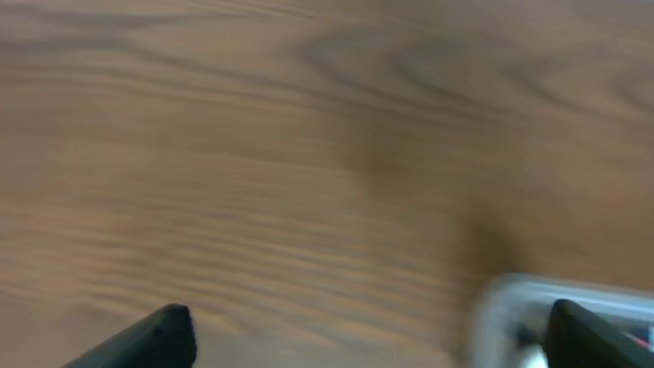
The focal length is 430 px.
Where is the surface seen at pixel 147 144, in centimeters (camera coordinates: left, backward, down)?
(15.9, -39.4, -3.5)

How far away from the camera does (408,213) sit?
353 millimetres

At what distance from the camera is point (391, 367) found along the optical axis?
0.32m

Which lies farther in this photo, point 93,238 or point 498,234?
point 93,238

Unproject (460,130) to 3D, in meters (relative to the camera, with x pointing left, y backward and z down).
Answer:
(-0.117, -0.368, -0.047)

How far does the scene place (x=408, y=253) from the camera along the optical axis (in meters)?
0.34

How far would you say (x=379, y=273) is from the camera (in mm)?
343

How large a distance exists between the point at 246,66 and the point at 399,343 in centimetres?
27.6

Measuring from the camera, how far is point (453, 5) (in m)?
0.40

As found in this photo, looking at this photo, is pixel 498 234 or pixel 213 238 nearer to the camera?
pixel 498 234

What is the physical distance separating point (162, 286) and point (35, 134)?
192 millimetres

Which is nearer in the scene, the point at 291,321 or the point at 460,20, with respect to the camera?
the point at 291,321

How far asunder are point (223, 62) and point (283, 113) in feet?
0.26

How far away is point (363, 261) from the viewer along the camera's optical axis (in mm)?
346

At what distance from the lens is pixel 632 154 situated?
0.35 meters

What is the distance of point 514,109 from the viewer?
0.37 m

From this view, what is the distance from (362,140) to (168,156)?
171mm
